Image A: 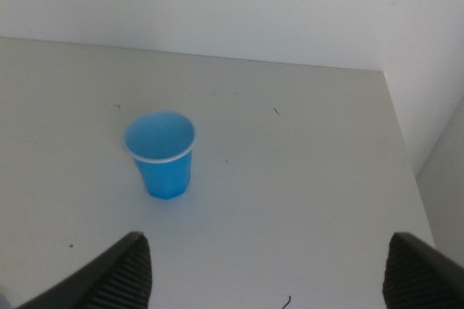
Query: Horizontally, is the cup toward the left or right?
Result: left
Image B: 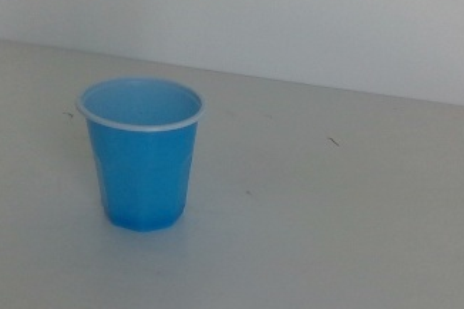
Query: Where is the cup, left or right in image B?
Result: left
